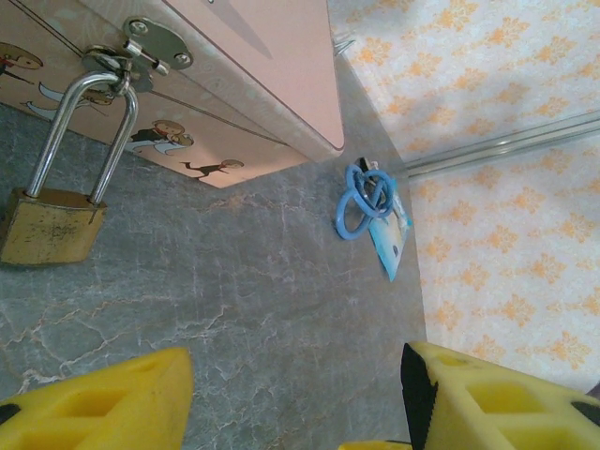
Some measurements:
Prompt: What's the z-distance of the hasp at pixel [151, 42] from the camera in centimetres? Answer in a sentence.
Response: I'd estimate 10.8 centimetres.

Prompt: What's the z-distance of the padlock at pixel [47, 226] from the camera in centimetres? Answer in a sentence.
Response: I'd estimate 12.5 centimetres.

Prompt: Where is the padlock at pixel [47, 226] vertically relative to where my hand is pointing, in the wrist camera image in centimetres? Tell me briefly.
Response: Roughly 1.7 centimetres up.

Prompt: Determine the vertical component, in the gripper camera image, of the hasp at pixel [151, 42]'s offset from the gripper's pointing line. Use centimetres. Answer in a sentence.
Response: That's 7.4 centimetres up, gripper frame.

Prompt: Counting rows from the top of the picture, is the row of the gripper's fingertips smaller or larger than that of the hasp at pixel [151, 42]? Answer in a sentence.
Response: The row number is larger for the gripper's fingertips.

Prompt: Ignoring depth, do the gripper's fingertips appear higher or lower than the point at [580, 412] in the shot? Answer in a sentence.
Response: The gripper's fingertips are higher in the shot.

